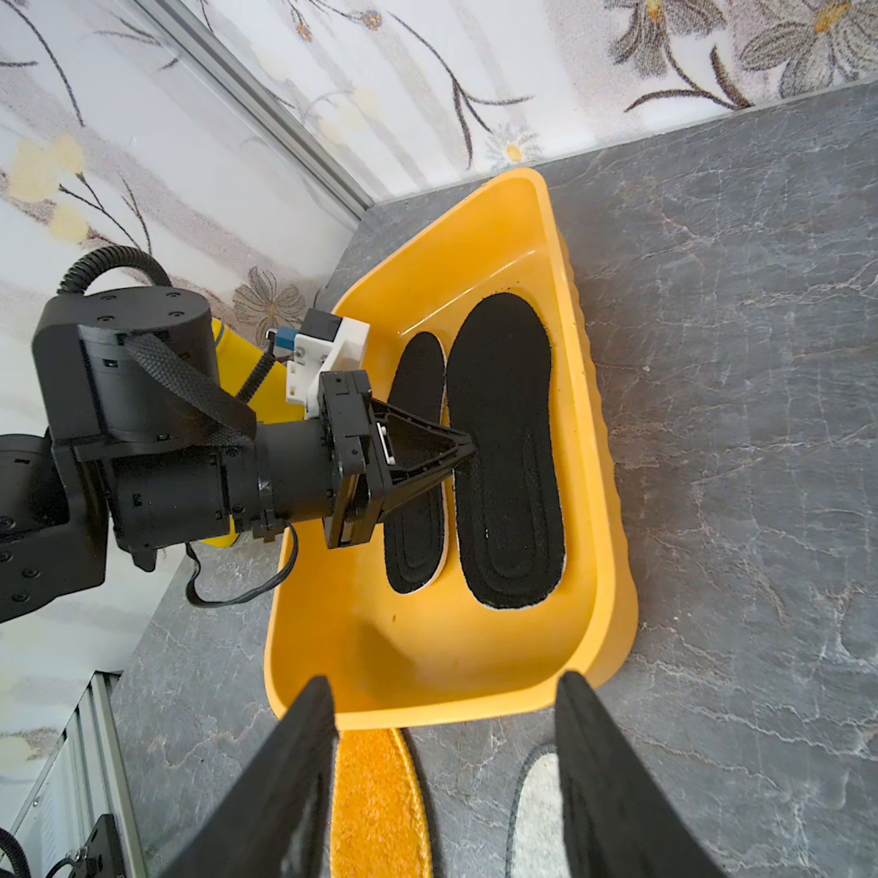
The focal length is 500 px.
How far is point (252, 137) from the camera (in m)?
0.679
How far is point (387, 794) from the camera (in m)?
0.305
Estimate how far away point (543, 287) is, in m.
0.400
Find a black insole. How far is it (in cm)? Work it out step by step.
Position in the image: (500, 355)
Endpoints: (493, 295), (515, 607)
Size in the image = sqrt((515 - 493)**2 + (607 - 295)**2) = 313 px
Real size ~ 23.4 cm
Depth = focal length * real size / size in the image = 500 * 23.4 / 313 = 37.4 cm
